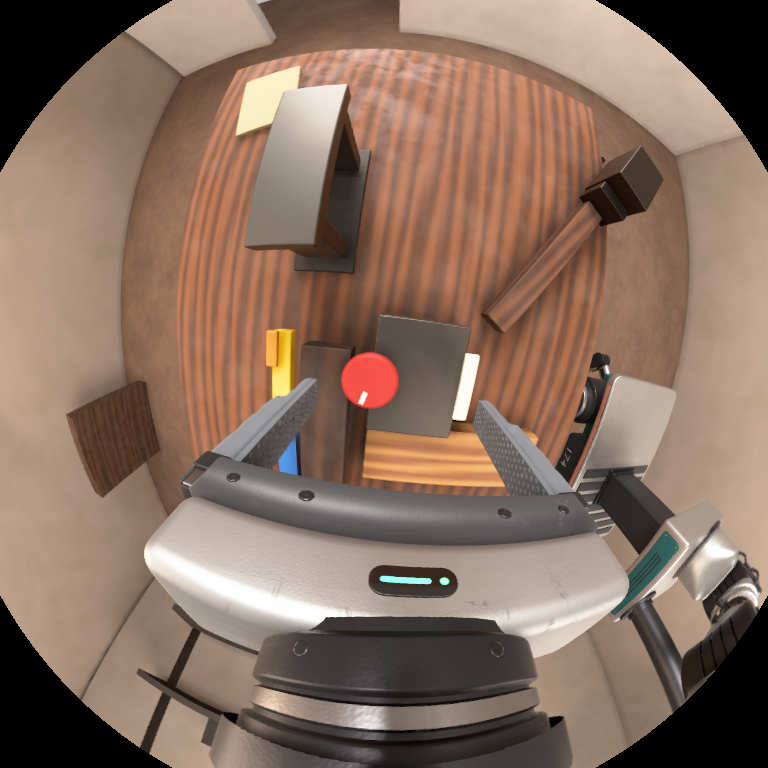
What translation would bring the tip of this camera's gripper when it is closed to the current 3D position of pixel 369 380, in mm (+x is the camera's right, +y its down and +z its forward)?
(-23, -19, 27)

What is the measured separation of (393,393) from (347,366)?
0.048 meters

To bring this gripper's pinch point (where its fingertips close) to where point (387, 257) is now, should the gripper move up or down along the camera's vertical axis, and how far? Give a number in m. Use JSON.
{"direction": "up", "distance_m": 0.155}

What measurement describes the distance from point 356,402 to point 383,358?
0.048 metres

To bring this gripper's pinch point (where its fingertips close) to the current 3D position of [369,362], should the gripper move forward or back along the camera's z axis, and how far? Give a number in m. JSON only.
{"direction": "forward", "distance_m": 0.022}

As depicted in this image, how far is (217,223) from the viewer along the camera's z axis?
0.255 metres

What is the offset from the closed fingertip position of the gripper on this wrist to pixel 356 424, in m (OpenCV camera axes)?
(-0.045, 0.035, 0.122)

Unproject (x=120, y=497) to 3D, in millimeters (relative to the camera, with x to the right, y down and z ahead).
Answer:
(-1857, 800, 1066)

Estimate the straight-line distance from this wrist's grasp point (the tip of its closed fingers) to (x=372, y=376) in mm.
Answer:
40

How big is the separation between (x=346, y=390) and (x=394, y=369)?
4.7 cm

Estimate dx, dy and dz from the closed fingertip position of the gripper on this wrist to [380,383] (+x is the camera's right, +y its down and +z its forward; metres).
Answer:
(-0.014, -0.016, 0.027)

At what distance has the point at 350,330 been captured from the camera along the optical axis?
0.295 meters

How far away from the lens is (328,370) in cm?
24.8

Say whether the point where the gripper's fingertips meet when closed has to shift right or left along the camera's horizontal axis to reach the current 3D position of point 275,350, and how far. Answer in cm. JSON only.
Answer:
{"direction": "left", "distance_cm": 11.2}

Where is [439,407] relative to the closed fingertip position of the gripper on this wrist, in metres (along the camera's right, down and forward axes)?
(0.046, 0.008, 0.058)

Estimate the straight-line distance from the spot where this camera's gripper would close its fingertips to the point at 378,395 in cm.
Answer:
3.5

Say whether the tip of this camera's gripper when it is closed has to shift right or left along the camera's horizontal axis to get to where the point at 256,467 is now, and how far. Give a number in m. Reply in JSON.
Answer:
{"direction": "left", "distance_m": 0.051}

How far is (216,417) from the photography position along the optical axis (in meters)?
0.338

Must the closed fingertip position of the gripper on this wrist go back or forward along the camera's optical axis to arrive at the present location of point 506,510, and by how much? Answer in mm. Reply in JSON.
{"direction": "back", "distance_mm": 139}

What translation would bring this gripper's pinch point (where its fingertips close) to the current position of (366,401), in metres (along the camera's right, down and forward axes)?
(-0.027, 0.000, 0.033)
